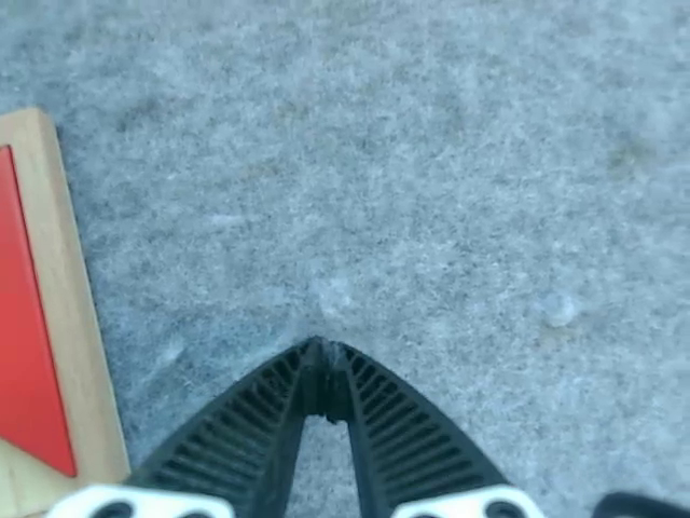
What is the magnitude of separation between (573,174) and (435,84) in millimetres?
52

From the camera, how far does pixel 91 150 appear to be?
154 mm

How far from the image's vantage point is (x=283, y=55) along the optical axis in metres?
0.16

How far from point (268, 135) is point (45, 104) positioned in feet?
0.24

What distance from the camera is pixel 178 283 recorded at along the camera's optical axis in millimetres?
146

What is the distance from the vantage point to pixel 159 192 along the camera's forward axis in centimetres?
15.1

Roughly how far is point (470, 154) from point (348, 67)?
0.159 ft

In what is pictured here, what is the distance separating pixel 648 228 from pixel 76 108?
182 millimetres

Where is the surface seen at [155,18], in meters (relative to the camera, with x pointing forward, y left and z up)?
(0.162, 0.061, 0.077)

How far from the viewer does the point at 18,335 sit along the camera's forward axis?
0.14 metres

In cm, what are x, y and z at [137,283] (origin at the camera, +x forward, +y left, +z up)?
(14.6, 6.0, -0.9)

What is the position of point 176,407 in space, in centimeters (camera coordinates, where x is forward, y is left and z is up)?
(14.0, 4.7, -4.4)

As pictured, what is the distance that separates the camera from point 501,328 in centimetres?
14.4

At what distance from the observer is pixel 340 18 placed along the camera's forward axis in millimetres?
163

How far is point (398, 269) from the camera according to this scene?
0.15 metres

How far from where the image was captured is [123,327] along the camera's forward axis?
144 millimetres

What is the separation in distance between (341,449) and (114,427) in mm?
62

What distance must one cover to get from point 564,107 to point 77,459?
0.18 metres
